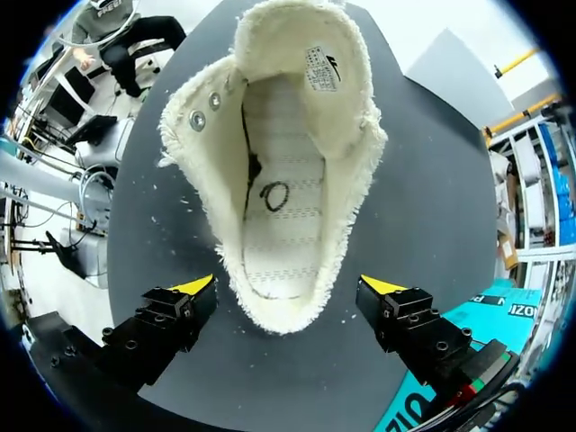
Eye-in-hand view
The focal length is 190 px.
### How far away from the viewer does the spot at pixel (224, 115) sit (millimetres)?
95 millimetres

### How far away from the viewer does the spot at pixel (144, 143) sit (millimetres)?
149 millimetres

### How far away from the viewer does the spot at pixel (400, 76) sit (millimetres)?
219 millimetres

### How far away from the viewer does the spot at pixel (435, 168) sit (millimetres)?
202 millimetres

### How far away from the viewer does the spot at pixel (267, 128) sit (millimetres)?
160 millimetres

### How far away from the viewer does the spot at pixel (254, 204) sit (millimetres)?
150 millimetres

